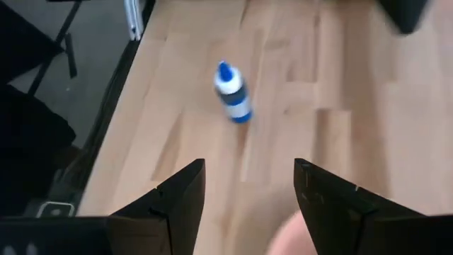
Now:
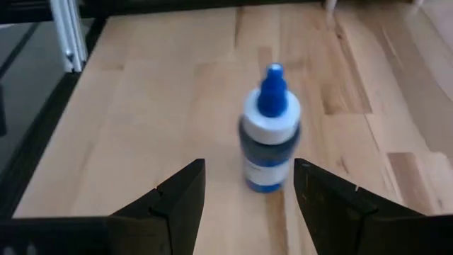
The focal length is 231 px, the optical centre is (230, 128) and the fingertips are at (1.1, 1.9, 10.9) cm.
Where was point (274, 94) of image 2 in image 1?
[225, 73]
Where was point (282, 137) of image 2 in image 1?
[234, 90]
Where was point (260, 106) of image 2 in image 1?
[221, 77]
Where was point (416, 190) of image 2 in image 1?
[325, 131]
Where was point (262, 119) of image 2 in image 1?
[222, 82]
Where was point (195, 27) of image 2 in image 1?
[215, 10]
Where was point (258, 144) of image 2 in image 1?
[225, 94]
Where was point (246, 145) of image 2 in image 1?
[220, 94]
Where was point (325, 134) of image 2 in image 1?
[283, 93]
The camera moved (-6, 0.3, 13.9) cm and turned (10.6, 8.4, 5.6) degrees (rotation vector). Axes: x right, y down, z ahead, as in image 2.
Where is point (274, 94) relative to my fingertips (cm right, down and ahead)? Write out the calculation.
Match in image 1: (225, 73)
Lens distortion: small
Without the rotation = (225, 73) rotated by (-10.6, -8.4, -5.6) degrees = (188, 119)
Shift in x = 188 - 274 = -86 px
Pixels from centre = 188 - 230 = -42 px
Depth = (focal length * move right - pixels from centre * move ahead) / shift = (231 * (-6) - (-42) * 13.9) / (-86) = (-1386 - (-583.8)) / (-86) = -802.2 / (-86) = 9.3 cm
Right of the camera = (x - centre x) * depth / focal length = (274 - 230) * 9.3 / 231 = 1.8 cm
Down from the camera = (y - centre y) * depth / focal length = (94 - 128) * 9.3 / 231 = -1.4 cm
Offset = (right, down, depth) - fingertips = (1.8, -1.4, 9.3) - (1.1, 1.9, 10.9) = (0.7, -3.3, -1.6) cm
If I closed now, would that point be between the fingertips? no
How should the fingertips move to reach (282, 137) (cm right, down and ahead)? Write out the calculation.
Match in image 1: (234, 90)
Lens distortion: small
Without the rotation = (234, 90) rotated by (-10.6, -8.4, -5.6) degrees = (198, 134)
Shift in x = 198 - 282 = -84 px
Pixels from centre = 198 - 230 = -32 px
Depth = (focal length * move right - pixels from centre * move ahead) / shift = (231 * (-6) - (-32) * 13.9) / (-84) = (-1386 - (-444.8)) / (-84) = -941.2 / (-84) = 11.2 cm
Right of the camera = (x - centre x) * depth / focal length = (282 - 230) * 11.2 / 231 = 2.5 cm
Down from the camera = (y - centre y) * depth / focal length = (137 - 128) * 11.2 / 231 = 0.4 cm
Offset = (right, down, depth) - fingertips = (2.5, 0.4, 11.2) - (1.1, 1.9, 10.9) = (1.4, -1.5, 0.3) cm
If I closed now, would that point be between the fingertips? maybe
